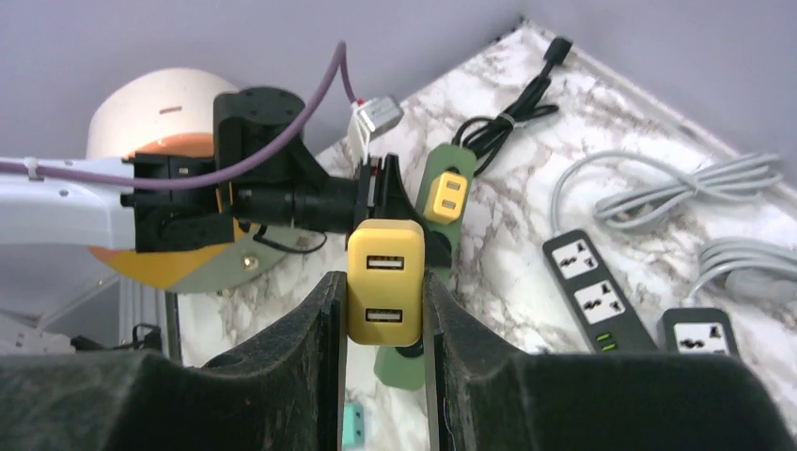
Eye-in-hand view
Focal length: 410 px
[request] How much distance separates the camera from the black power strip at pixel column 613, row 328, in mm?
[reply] 370 mm
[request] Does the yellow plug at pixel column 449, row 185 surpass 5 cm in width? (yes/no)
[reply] no
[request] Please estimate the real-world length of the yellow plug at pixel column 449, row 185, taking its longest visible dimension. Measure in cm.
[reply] 4.8 cm
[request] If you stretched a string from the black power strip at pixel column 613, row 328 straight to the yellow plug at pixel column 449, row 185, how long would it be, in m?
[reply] 0.199 m
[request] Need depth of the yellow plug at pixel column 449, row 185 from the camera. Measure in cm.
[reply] 36.9 cm
